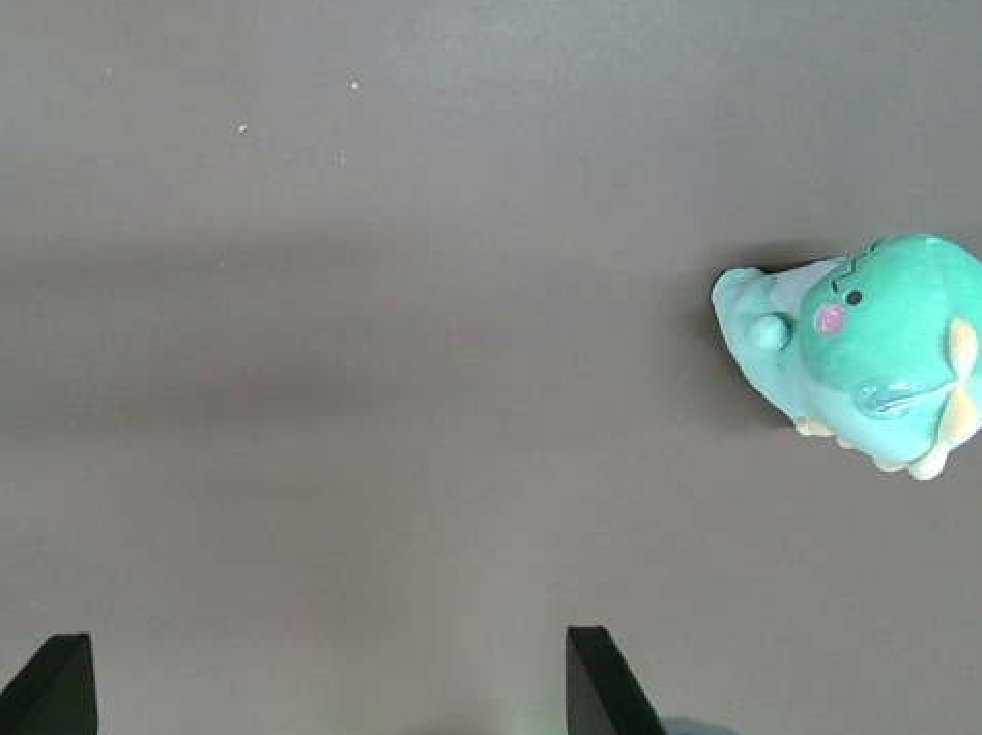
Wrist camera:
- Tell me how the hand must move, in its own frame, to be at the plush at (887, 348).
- 271mm to the right, 33mm up, 247mm forward.
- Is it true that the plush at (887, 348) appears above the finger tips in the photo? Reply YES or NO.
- YES.
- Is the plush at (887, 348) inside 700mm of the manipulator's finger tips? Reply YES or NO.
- YES.
